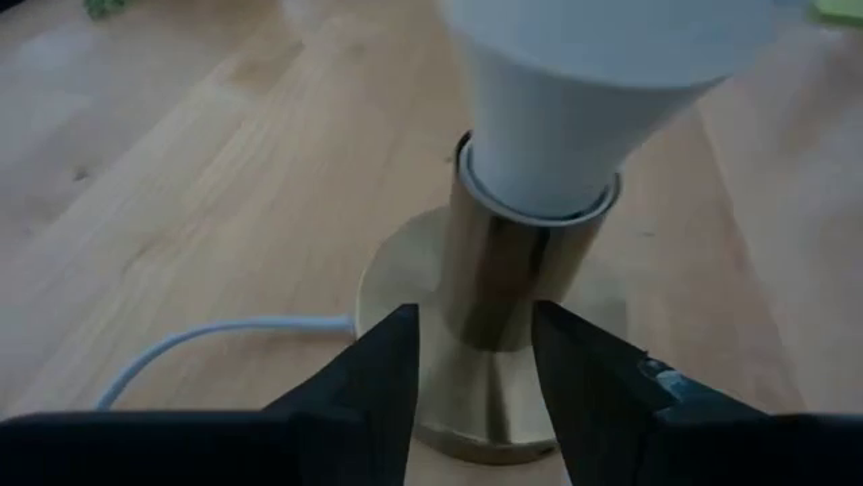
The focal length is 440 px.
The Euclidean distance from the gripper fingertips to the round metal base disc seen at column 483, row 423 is 1.3 inches.
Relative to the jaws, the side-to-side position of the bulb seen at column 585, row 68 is 0.4 inches right.
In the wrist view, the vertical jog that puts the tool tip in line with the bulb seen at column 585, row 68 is 2.3 inches up.
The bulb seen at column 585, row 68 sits 2.2 inches from the camera.
